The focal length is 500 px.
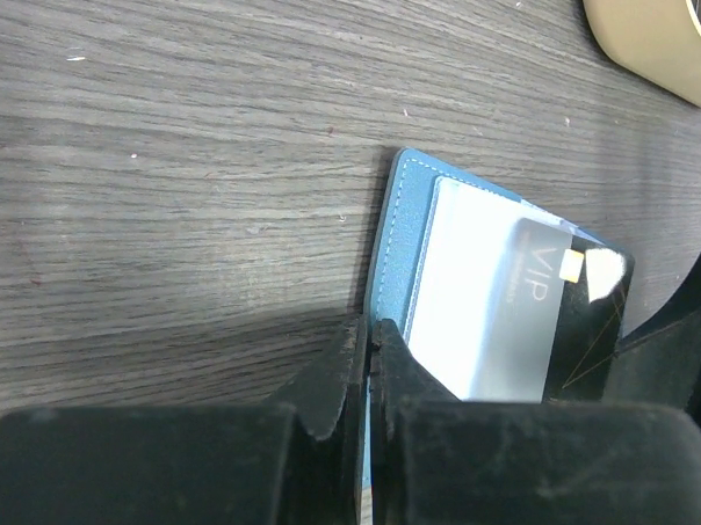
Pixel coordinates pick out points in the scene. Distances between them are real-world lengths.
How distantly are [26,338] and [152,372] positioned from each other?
2.7 cm

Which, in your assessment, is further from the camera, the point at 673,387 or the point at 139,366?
the point at 673,387

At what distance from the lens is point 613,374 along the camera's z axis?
0.184 metres

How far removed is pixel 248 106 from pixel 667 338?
7.03 inches

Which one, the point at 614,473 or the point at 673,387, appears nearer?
the point at 614,473

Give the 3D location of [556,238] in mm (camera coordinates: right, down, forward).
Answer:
(79, -9, 189)

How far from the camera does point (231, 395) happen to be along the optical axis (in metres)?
0.129

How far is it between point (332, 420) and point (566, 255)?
15.1 cm

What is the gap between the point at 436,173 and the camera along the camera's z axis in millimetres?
159

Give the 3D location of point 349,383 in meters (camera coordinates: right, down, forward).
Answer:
(0.000, 0.023, 0.093)

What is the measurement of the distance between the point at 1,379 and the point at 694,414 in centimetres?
23.9

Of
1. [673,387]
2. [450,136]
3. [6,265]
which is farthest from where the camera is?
[673,387]

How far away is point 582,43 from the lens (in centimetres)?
22.0

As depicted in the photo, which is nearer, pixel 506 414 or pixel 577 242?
pixel 506 414

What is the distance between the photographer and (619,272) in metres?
0.217

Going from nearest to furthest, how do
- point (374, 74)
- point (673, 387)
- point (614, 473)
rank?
point (614, 473) < point (374, 74) < point (673, 387)

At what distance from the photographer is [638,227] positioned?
25.9cm

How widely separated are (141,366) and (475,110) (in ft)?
0.452

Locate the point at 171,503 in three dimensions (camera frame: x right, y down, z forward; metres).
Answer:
(-0.011, 0.015, 0.031)

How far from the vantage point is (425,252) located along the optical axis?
0.517ft

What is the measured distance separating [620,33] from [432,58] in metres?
0.101

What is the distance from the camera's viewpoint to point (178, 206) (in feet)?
0.395

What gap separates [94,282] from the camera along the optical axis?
0.363ft
